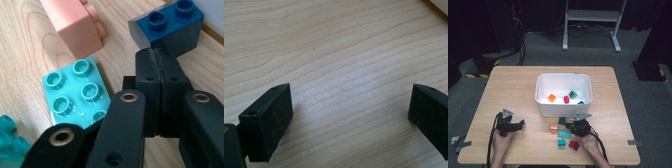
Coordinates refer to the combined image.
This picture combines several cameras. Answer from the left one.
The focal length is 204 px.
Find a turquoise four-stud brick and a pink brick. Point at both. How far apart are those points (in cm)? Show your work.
Turquoise four-stud brick: pixel (77, 91), depth ~ 11.0 cm
Pink brick: pixel (71, 21), depth ~ 10.7 cm
Offset across the image ~ 3.8 cm
Depth offset = 11.0 - 10.7 = 0.3 cm
Total distance = sqrt(offset across the image**2 + depth offset**2) = sqrt(3.8**2 + 0.3**2) = 3.8 cm
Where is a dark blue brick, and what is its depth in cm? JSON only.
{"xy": [168, 28], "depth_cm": 9.4}
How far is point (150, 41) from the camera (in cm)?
9.3
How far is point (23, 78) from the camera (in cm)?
13.0
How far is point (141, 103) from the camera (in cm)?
6.8
